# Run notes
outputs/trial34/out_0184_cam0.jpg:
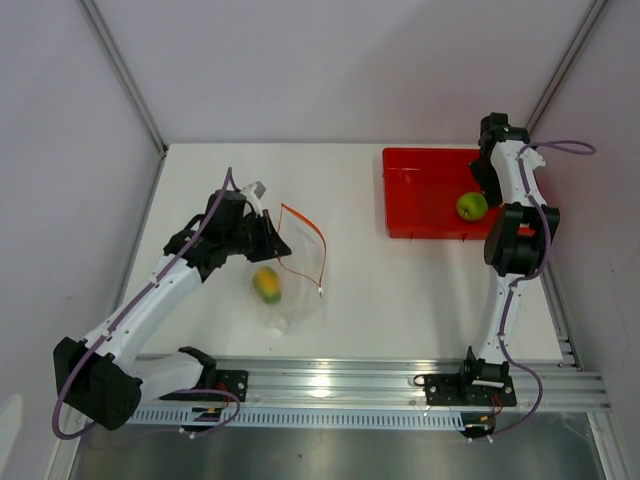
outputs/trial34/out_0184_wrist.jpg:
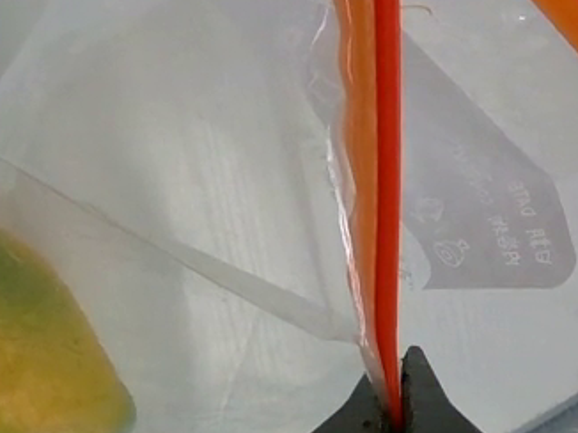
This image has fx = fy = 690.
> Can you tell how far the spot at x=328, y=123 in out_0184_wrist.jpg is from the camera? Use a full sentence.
The camera is separated from the spot at x=328, y=123 in out_0184_wrist.jpg by 34.5 cm.
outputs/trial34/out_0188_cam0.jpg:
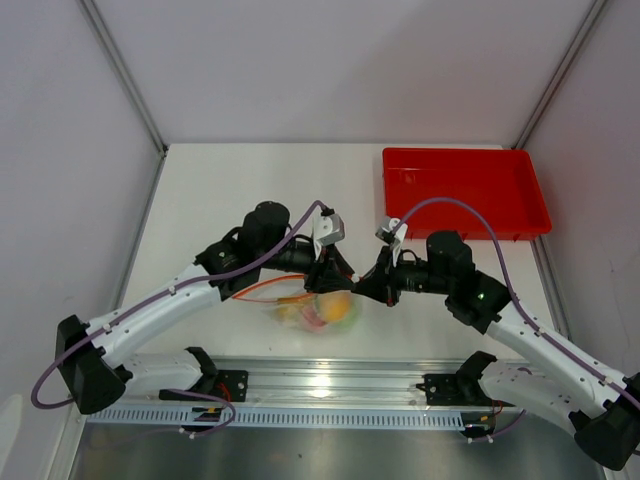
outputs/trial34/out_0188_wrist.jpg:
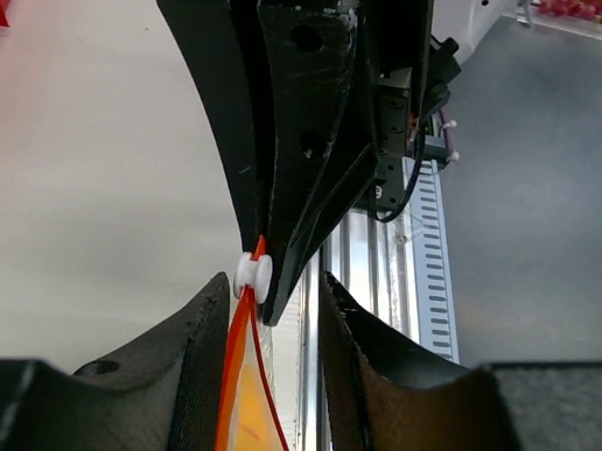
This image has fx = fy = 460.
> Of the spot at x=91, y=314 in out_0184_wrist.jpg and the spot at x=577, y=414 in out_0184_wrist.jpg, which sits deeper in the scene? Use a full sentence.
Depth comparison of the spot at x=91, y=314 in out_0184_wrist.jpg and the spot at x=577, y=414 in out_0184_wrist.jpg: the farther is the spot at x=577, y=414 in out_0184_wrist.jpg.
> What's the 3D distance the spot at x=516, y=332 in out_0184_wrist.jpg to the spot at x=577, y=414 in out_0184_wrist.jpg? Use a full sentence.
The direct distance between the spot at x=516, y=332 in out_0184_wrist.jpg and the spot at x=577, y=414 in out_0184_wrist.jpg works out to 9.6 cm.
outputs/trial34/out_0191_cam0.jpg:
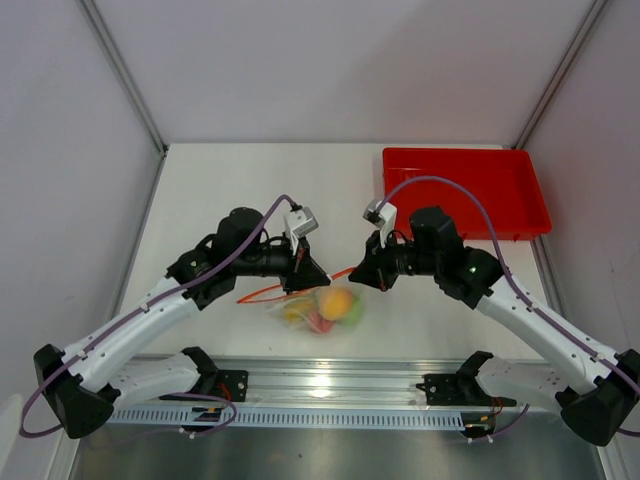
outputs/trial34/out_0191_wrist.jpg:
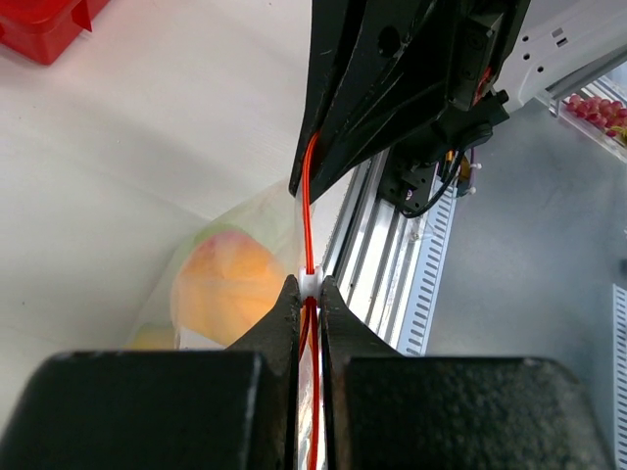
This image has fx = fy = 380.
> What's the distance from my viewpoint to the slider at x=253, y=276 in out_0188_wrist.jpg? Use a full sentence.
The camera's distance to the slider at x=253, y=276 in out_0188_wrist.jpg comes out to 15.7 cm.
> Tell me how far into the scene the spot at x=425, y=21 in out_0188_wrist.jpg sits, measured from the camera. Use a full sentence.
As far as I can tell, the spot at x=425, y=21 in out_0188_wrist.jpg is 14.4 cm from the camera.
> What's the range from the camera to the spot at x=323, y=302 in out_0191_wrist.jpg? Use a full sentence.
The camera's distance to the spot at x=323, y=302 in out_0191_wrist.jpg comes out to 11.7 cm.
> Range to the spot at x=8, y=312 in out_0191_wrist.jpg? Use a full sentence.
As far as I can tell, the spot at x=8, y=312 in out_0191_wrist.jpg is 30.8 cm from the camera.
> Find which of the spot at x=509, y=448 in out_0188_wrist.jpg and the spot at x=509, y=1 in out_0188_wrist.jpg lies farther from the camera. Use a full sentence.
Between the spot at x=509, y=448 in out_0188_wrist.jpg and the spot at x=509, y=1 in out_0188_wrist.jpg, the more distant from the lens is the spot at x=509, y=1 in out_0188_wrist.jpg.
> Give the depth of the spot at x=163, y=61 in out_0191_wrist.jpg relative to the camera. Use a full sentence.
In camera coordinates, the spot at x=163, y=61 in out_0191_wrist.jpg has a depth of 42.6 cm.
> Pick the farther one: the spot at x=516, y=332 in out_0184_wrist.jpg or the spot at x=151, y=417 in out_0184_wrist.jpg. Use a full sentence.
Comparing how far the spot at x=516, y=332 in out_0184_wrist.jpg and the spot at x=151, y=417 in out_0184_wrist.jpg are from the camera, the farther is the spot at x=516, y=332 in out_0184_wrist.jpg.
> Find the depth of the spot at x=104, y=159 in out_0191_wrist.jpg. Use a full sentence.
Looking through the camera, the spot at x=104, y=159 in out_0191_wrist.jpg is about 37.1 cm away.
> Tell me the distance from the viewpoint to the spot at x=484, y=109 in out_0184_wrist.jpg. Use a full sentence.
Looking through the camera, the spot at x=484, y=109 in out_0184_wrist.jpg is about 38.8 cm away.
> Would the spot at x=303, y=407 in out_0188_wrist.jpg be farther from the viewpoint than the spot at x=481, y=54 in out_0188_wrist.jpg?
No
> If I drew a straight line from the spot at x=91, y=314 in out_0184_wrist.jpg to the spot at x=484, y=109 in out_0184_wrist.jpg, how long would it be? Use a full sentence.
The segment joining the spot at x=91, y=314 in out_0184_wrist.jpg and the spot at x=484, y=109 in out_0184_wrist.jpg has a length of 23.4 cm.
